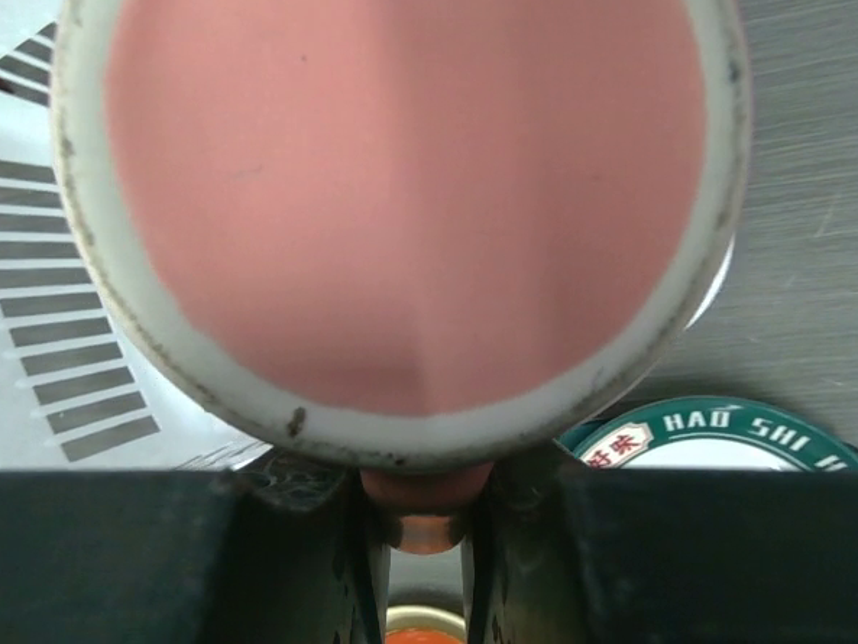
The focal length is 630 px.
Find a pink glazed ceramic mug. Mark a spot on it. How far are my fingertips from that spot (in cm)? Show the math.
Where the fingertips would meet: at (426, 369), depth ~ 14.9 cm
Pink glazed ceramic mug: at (402, 145), depth ~ 6.9 cm
Forward = object depth - fingertip depth = 6.9 - 14.9 = -8.0 cm
Right of the fingertips ~ -0.1 cm
Down from the fingertips ~ -3.4 cm
Straight-line distance = sqrt(forward**2 + right**2 + down**2) = sqrt((-8.0)**2 + (-0.1)**2 + (-3.4)**2) = 8.7 cm
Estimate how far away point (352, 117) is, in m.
0.069
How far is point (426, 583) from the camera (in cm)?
43.0
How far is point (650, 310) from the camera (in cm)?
7.2
